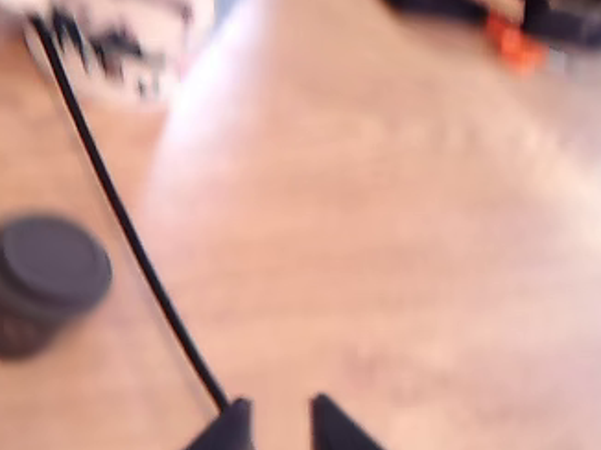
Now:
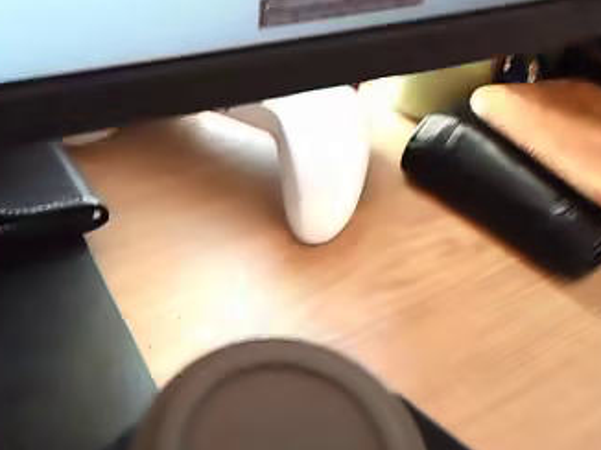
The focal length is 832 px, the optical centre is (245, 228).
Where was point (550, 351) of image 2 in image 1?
[365, 32]
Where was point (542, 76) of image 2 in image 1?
out of view
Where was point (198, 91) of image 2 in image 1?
out of view
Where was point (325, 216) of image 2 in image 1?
out of view
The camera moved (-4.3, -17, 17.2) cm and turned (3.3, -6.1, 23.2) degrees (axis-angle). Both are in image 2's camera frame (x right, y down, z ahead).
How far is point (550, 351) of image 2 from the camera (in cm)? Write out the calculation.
Match in image 1: (365, 32)
Lens distortion: small
Without the rotation = (365, 32) rotated by (-3.3, 6.1, -23.2) degrees = (374, 29)
Parallax in y = 29 - 351 = -322 px
Pixels from centre = 29 - 228 = -199 px
Depth = (focal length × move down - pixels from centre × move ahead) / parallax = (832 × (-17) - (-199) × 17.2) / (-322) = (-14144 - (-3422.8)) / (-322) = -10721.2 / (-322) = 33.3 cm
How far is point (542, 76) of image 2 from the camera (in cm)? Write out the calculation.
Match in image 1: out of view, so can't triangulate
Depth by eye ≈ 43.6 cm
